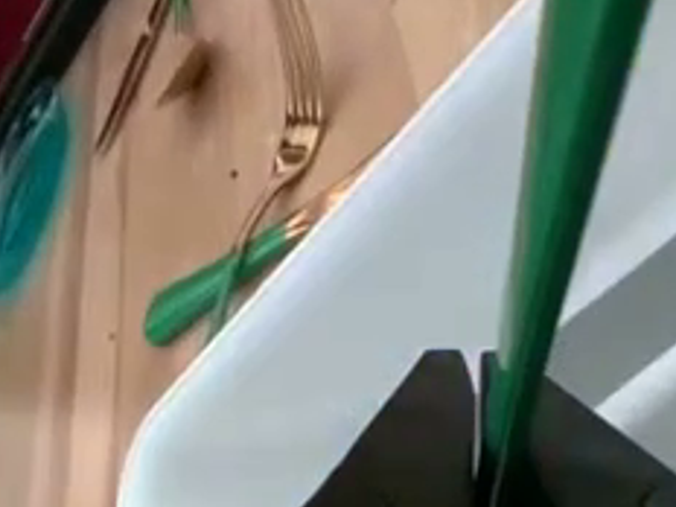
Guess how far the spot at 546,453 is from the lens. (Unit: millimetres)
The depth is 79 millimetres.
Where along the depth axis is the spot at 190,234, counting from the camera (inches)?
Its depth is about 14.7 inches.
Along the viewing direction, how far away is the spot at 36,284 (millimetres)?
550 millimetres.
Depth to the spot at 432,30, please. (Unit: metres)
Estimated at 0.268 metres.
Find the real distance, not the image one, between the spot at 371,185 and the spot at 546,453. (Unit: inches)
Around 3.9 inches.
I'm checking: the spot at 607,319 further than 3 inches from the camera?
Yes
